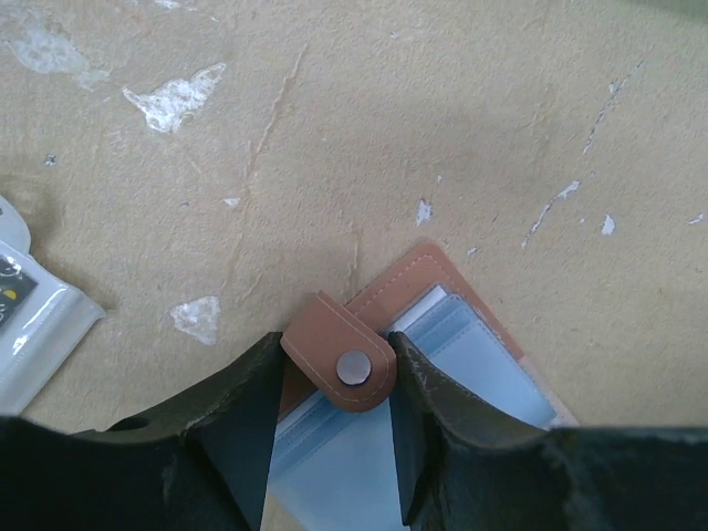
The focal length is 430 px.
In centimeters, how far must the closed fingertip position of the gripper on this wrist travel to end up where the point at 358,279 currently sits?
2.3

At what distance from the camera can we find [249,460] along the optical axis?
93mm

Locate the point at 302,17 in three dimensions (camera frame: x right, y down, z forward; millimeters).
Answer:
(-17, -76, 129)

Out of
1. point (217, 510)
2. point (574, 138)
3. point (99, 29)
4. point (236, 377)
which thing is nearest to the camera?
point (217, 510)

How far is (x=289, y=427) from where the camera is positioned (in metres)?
0.15

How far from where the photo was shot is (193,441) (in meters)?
0.06

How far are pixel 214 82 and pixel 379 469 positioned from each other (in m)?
0.14

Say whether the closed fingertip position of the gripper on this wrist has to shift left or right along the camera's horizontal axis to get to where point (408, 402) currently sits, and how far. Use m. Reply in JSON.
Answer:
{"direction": "right", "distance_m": 0.019}

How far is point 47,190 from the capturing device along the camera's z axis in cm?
13.1

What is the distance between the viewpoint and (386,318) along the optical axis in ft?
0.50

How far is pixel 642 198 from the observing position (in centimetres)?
15.8

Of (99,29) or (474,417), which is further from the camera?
(99,29)

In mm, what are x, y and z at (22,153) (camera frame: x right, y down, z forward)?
(-101, -35, 127)

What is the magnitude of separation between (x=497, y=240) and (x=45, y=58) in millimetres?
152

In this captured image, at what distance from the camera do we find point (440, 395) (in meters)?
0.09

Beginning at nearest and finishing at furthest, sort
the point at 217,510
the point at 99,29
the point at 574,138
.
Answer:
the point at 217,510 < the point at 99,29 < the point at 574,138

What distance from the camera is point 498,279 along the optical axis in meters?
0.16

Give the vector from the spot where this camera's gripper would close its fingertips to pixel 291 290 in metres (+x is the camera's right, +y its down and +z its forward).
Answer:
(-0.015, -0.018, 0.000)

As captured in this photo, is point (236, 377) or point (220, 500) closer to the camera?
point (220, 500)

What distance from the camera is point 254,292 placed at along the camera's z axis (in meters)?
0.15

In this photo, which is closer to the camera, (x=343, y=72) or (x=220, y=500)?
(x=220, y=500)

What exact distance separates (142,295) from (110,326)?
0.01 meters

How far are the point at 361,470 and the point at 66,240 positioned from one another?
125 mm

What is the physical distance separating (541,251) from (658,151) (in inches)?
2.20

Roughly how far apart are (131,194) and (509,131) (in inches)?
4.95

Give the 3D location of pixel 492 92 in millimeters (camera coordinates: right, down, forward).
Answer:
(44, -59, 142)

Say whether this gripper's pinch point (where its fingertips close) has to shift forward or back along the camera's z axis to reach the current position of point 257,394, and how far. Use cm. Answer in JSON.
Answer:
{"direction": "back", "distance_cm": 4.7}
